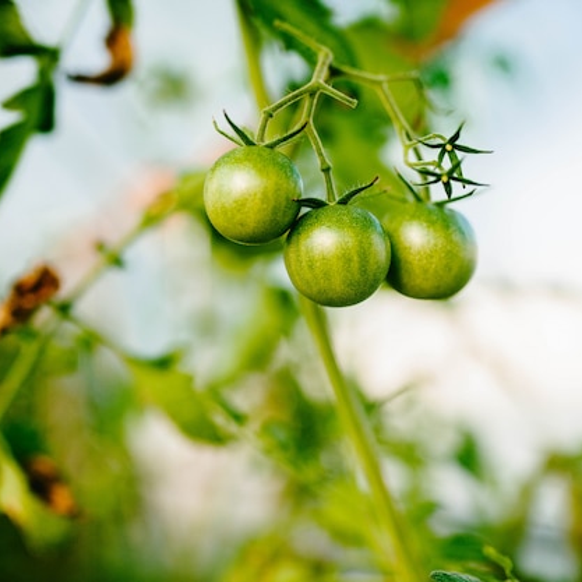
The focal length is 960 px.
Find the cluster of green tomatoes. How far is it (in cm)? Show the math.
Pixel: (338, 232)
Edge pixels: (204, 187), (469, 277)
Size in the image = sqrt((469 - 204)**2 + (277 - 187)**2) = 280 px
True size ~ 6.9 cm
Distance = focal length * true size / size in the image = 960 * 6.9 / 280 = 23.7 cm
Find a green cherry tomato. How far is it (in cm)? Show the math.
Pixel: (337, 256)
Edge pixels: (285, 263), (388, 247)
Size in the image = sqrt((388 - 285)**2 + (263 - 247)**2) = 104 px
True size ~ 2.6 cm
Distance = focal length * true size / size in the image = 960 * 2.6 / 104 = 24.0 cm
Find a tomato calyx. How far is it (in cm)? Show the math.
Pixel: (249, 137)
Edge pixels: (214, 127), (300, 134)
Size in the image = sqrt((300 - 214)**2 + (134 - 127)**2) = 86 px
True size ~ 2.2 cm
Distance = focal length * true size / size in the image = 960 * 2.2 / 86 = 24.6 cm
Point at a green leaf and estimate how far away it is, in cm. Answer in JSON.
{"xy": [7, 150], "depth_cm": 29.1}
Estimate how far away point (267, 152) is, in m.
0.237
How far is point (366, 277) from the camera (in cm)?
23.8
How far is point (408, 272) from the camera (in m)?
0.257
